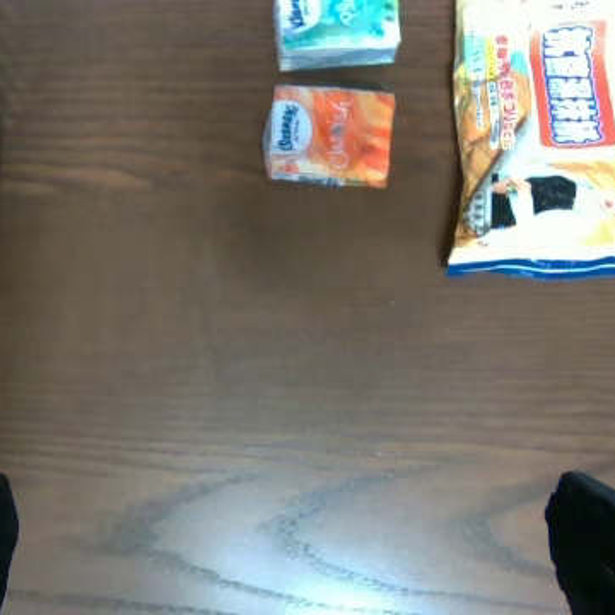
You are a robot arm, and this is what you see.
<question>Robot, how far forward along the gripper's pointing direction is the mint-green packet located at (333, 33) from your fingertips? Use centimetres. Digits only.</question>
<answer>29.7</answer>
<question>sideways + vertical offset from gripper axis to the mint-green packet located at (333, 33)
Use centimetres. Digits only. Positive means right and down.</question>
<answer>(+3.4, -7.4)</answer>
